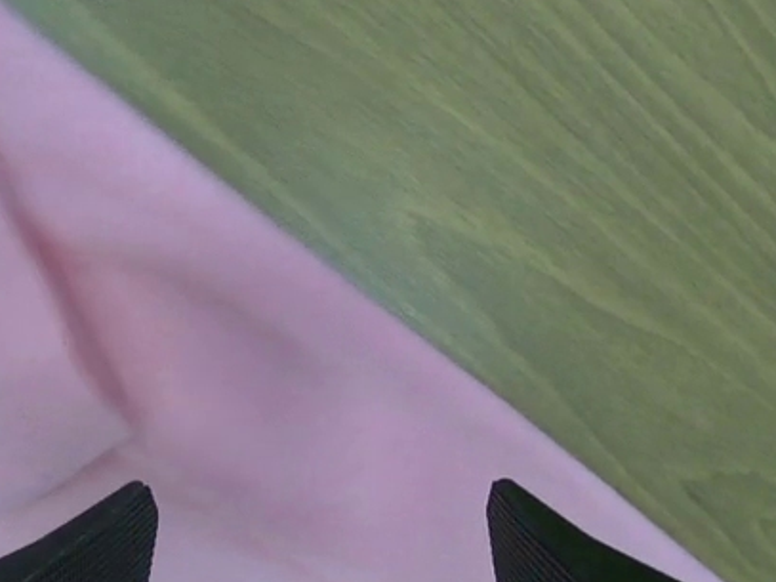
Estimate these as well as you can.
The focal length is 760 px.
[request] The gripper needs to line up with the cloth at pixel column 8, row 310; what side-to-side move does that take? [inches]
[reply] 2.9 to the left
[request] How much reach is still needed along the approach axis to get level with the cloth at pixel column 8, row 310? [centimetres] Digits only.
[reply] 4.8
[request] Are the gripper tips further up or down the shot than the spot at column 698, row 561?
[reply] up
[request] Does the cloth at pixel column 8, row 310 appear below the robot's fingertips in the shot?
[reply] no
